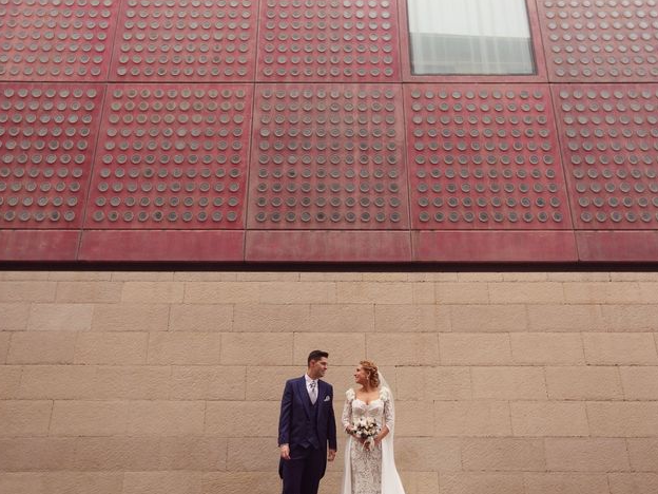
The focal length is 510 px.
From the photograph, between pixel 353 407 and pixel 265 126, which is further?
pixel 265 126

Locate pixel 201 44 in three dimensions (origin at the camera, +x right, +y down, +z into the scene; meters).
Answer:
(-1.97, -3.13, 7.84)

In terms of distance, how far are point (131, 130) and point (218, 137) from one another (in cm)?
127

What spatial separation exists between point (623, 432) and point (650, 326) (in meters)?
1.36

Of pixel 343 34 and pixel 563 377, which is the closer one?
pixel 563 377

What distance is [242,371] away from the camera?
6.17 metres

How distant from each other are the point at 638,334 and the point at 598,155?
252 centimetres

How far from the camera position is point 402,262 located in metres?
6.63

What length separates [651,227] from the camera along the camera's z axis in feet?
22.2

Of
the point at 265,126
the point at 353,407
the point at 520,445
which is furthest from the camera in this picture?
the point at 265,126

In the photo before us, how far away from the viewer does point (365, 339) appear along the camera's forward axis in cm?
630

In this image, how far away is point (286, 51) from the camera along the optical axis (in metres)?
7.80

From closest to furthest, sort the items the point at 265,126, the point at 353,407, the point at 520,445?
1. the point at 353,407
2. the point at 520,445
3. the point at 265,126

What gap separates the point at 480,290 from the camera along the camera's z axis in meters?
6.55

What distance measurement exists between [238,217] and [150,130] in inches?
75.9

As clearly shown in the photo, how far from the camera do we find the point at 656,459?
19.2 feet

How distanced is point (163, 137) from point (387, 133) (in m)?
3.21

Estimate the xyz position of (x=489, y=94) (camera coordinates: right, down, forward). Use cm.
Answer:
(239, -227, 755)

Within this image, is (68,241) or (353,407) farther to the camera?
(68,241)

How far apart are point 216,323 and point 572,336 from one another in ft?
14.6

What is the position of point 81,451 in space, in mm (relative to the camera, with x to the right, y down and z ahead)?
(-2873, 2370, 5866)

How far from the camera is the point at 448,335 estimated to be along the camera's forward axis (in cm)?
634

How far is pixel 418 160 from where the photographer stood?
715 centimetres
